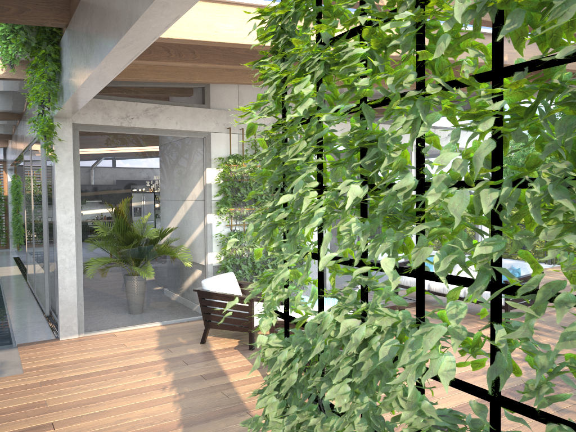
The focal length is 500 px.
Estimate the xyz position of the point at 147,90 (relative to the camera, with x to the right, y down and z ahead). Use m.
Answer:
(-1.87, -1.67, 6.62)

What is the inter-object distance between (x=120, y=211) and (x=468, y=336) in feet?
19.7

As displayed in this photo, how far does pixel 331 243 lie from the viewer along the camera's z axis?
8276 mm

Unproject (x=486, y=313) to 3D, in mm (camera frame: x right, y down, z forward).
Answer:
(469, 229, 1177)

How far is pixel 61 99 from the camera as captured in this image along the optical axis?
17.6ft

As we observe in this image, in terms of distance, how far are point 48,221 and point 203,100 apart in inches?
120

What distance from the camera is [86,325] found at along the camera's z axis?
6306mm

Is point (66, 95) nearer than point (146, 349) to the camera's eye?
Yes

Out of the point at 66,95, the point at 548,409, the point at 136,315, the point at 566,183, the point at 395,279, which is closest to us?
the point at 566,183

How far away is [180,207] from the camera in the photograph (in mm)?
6908

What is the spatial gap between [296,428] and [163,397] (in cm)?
307

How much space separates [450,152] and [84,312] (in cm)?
625

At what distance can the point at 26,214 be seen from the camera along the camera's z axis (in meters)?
10.2

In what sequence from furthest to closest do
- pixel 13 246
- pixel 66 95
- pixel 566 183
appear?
pixel 13 246 → pixel 66 95 → pixel 566 183

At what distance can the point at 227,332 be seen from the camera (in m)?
6.36

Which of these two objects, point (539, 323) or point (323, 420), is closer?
point (323, 420)

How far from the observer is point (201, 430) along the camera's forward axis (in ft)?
12.2

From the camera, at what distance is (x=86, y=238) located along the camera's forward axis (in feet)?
20.6

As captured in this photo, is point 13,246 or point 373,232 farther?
point 13,246

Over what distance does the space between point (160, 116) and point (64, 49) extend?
175 cm

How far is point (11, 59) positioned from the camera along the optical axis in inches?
234

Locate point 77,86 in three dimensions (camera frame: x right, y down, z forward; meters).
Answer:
(-1.88, -1.16, 4.46)

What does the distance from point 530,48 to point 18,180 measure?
582 inches
